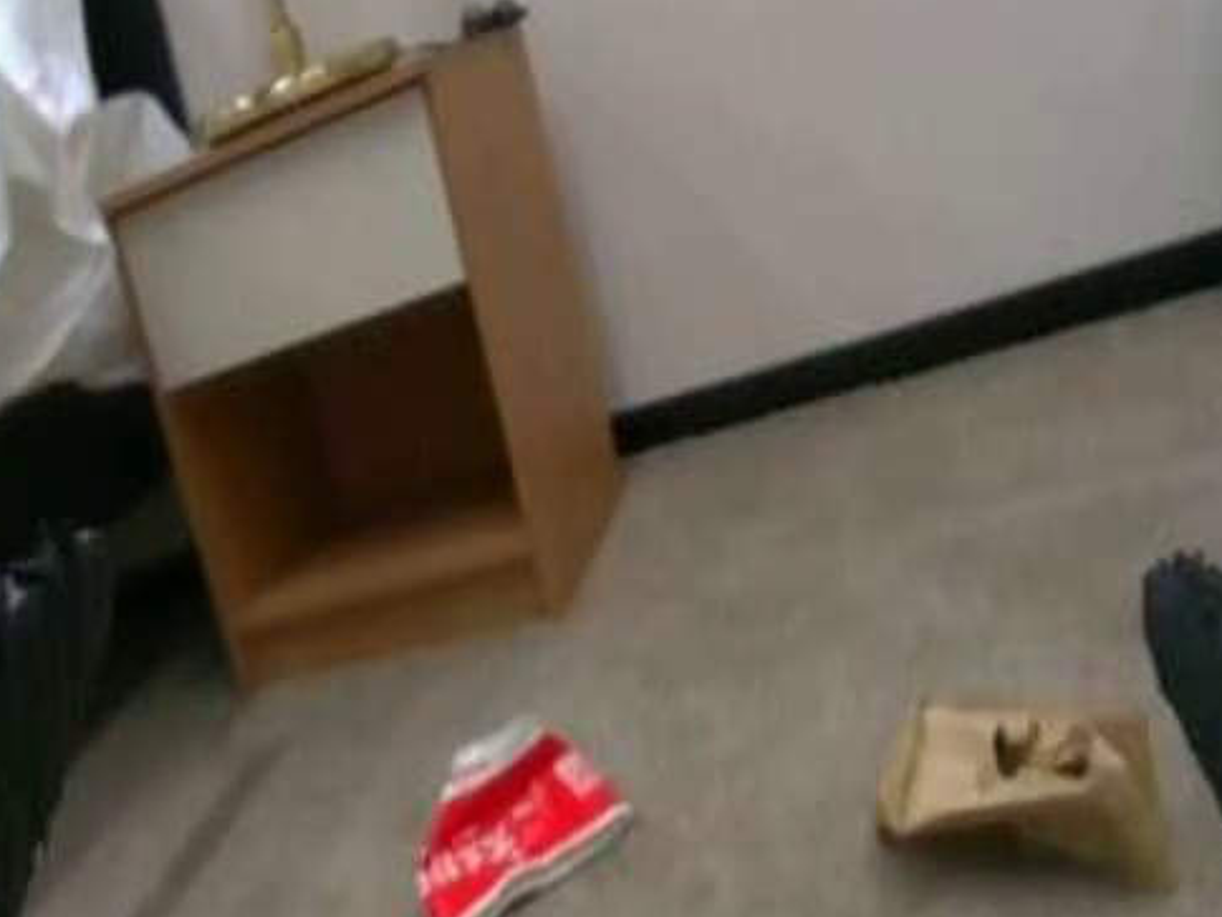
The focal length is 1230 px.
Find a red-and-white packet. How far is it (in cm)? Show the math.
Position in the image: (526, 814)
Edge pixels: (421, 875), (589, 764)
Span in the image = sqrt((589 - 421)**2 + (875 - 764)**2) = 201 px
Physical span ~ 14.5 cm
Depth = focal length * physical span / span in the image = 1230 * 14.5 / 201 = 88.7 cm
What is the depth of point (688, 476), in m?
1.470
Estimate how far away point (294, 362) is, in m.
1.563
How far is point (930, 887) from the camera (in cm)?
74.2
